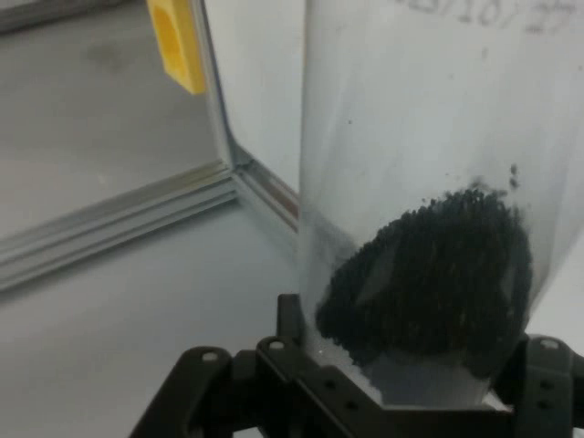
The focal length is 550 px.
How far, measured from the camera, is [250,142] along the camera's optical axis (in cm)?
77.0

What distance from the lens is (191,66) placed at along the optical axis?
2.857 ft

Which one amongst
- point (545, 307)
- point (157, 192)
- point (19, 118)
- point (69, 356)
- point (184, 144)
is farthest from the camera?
point (19, 118)

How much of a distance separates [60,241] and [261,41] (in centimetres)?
46.8

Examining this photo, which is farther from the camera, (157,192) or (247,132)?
(157,192)

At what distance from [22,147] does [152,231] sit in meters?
0.505

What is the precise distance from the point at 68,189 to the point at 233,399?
40.82 inches

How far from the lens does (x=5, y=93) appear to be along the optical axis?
1.481 metres

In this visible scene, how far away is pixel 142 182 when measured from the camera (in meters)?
1.069

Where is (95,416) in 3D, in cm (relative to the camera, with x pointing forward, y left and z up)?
(64.8, 22.9, -23.1)

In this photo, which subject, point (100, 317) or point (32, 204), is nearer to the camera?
point (100, 317)

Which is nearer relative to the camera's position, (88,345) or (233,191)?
(88,345)

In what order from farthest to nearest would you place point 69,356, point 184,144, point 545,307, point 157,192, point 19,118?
point 19,118 > point 184,144 > point 157,192 > point 69,356 > point 545,307

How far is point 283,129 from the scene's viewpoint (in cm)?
64.6

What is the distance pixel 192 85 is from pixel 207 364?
817mm

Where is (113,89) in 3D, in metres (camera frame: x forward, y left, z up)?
(1.421, 0.457, 0.330)

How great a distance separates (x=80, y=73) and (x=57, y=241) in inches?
33.34

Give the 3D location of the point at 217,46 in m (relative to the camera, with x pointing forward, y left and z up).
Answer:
(0.737, 0.099, 0.228)

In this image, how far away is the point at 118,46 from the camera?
167.9cm

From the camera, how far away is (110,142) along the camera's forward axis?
120.4cm

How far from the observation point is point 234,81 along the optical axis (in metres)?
0.728

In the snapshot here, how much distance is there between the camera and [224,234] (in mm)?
895

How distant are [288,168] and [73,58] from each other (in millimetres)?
1228
